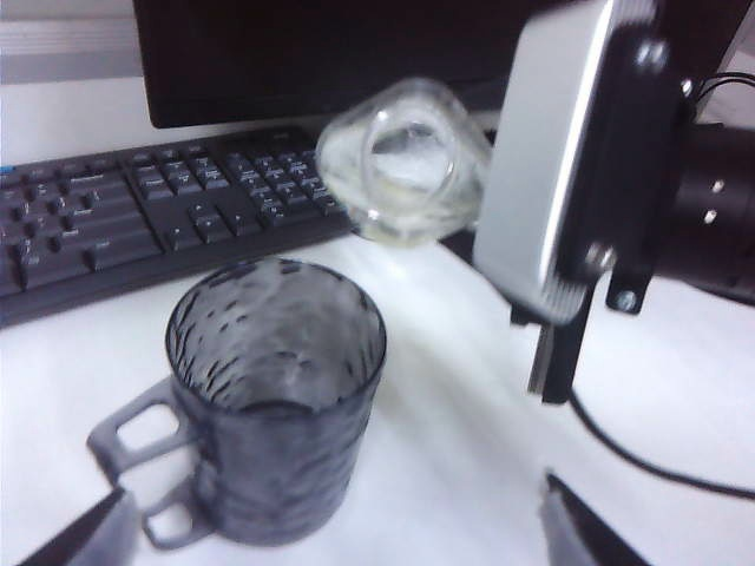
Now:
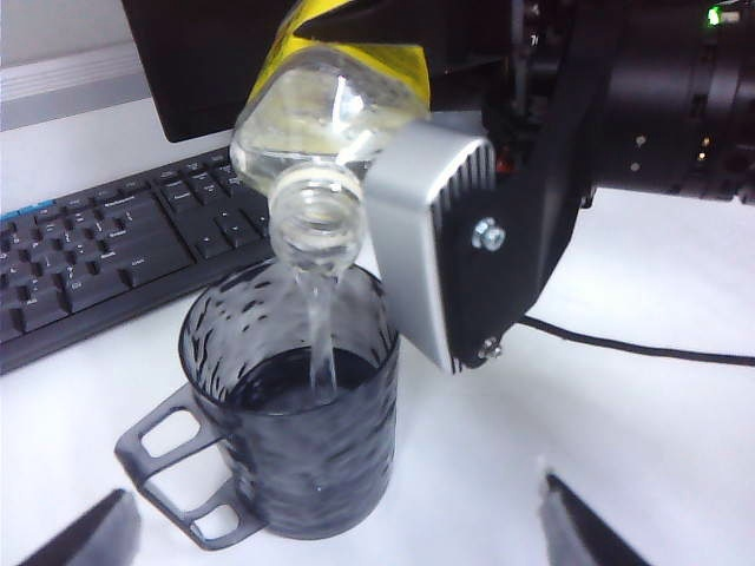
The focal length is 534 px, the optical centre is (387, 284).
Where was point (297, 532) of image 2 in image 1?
[252, 537]
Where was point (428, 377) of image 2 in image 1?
[390, 395]
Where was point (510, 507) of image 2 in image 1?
[460, 528]
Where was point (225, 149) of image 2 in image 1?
[203, 141]
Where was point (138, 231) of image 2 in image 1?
[105, 212]
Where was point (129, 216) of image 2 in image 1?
[96, 195]
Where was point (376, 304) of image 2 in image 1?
[360, 319]
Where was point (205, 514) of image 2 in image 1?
[158, 513]
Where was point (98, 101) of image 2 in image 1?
[78, 73]
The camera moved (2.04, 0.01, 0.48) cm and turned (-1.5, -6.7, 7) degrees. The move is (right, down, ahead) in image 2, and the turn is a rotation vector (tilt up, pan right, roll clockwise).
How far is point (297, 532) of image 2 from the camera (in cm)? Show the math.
Same point in image 1: (252, 537)
Lens distortion: small
Without the rotation = (252, 537) rotated by (1.5, 6.7, -7) degrees = (348, 526)
Disparity in x = 348 − 297 = 51 px
Pixels from centre = 348 − 387 = -39 px
Depth = (focal length × move right − pixels from centre × move ahead) / disparity = (534 × 2.04 − (-39) × 0.48) / 51 = (1089.36 − (-18.72)) / 51 = 1108.08 / 51 = 21.7 cm
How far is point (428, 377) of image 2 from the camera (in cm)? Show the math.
Same point in image 1: (390, 395)
Lens distortion: small
Without the rotation = (390, 395) rotated by (1.5, 6.7, -7) degrees = (465, 376)
Disparity in x = 465 − 428 = 37 px
Pixels from centre = 465 − 387 = 78 px
Depth = (focal length × move right − pixels from centre × move ahead) / disparity = (534 × 2.04 − 78 × 0.48) / 37 = (1089.36 − 37.44) / 37 = 1051.92 / 37 = 28.4 cm
